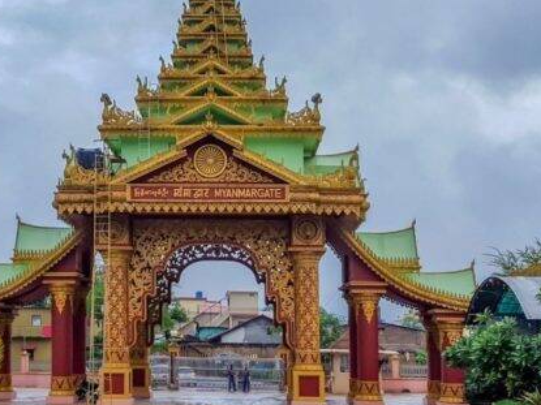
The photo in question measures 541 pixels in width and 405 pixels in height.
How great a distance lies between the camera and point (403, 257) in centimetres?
3648

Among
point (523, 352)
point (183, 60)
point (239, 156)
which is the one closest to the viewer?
point (523, 352)

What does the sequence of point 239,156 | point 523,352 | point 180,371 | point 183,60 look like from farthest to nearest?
point 180,371, point 183,60, point 239,156, point 523,352

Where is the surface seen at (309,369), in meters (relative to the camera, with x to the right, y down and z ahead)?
(1.15, 4.91, 33.02)

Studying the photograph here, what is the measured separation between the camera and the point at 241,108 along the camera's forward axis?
37544 mm

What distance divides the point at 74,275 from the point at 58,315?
56.9 inches

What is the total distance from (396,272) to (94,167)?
9852 mm

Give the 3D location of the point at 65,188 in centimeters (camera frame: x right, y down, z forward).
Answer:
(-605, -43, 3282)

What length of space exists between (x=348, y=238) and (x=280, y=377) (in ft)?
67.7

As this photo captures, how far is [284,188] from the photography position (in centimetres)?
3258

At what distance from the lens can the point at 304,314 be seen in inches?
1313

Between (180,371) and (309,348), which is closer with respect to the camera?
(309,348)

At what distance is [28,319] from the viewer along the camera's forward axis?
191 ft

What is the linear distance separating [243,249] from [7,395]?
9.31m

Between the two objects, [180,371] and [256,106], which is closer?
[256,106]

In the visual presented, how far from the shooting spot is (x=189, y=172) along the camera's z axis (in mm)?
32693

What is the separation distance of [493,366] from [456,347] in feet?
4.86

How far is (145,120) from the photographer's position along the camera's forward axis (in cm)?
3633

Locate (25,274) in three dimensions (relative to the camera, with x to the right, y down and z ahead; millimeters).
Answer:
(-7741, 2256, 35189)

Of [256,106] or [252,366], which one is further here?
[252,366]

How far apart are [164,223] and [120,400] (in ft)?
17.6

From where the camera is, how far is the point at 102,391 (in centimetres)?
3266

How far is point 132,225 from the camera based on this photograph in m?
33.6
